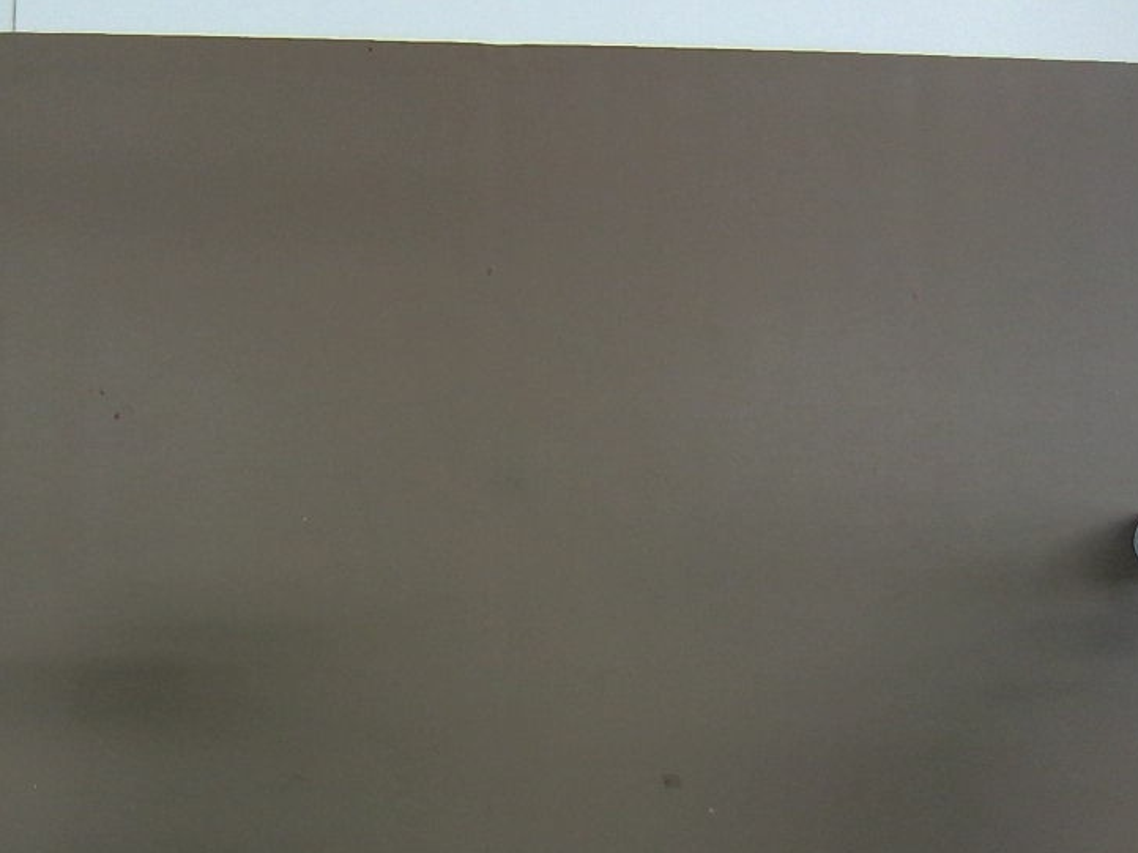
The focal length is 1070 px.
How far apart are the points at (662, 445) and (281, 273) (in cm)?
34.0
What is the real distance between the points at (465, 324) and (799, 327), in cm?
27.2
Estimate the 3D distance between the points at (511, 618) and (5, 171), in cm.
55.1
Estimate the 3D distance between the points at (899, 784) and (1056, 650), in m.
0.163
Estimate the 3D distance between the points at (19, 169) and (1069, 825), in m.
0.987
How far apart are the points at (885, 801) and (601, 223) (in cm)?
51.3
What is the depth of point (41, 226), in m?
0.873
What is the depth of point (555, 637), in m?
0.842
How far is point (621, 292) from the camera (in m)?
0.874
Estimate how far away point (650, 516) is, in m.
0.855
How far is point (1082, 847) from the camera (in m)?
0.836
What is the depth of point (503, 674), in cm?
84.1
